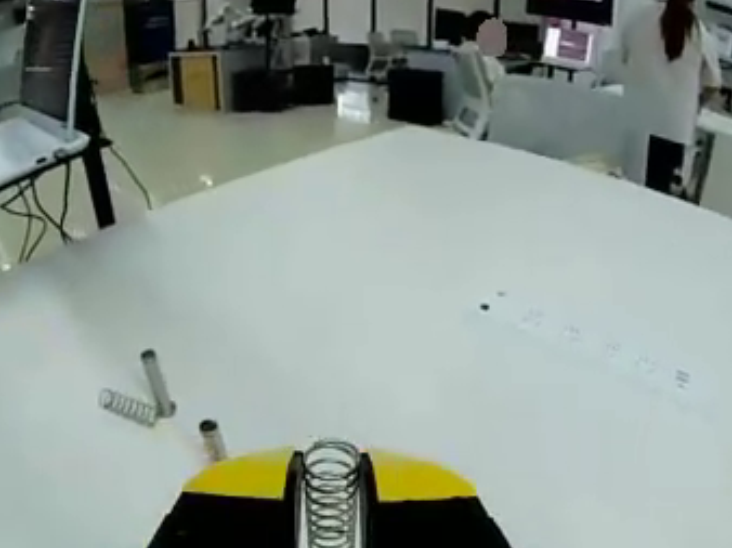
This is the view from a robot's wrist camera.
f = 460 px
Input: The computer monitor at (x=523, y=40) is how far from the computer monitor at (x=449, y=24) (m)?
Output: Approx. 0.937 metres
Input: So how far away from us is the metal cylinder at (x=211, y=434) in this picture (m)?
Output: Approx. 0.241 metres
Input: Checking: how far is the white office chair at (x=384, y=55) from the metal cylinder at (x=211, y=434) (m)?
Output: Approx. 5.875 metres
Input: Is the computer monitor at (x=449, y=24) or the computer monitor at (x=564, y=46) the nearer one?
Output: The computer monitor at (x=564, y=46)
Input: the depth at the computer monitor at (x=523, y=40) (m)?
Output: Approx. 4.676 metres
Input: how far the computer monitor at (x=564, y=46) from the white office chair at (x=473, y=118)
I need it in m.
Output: Approx. 1.063 metres
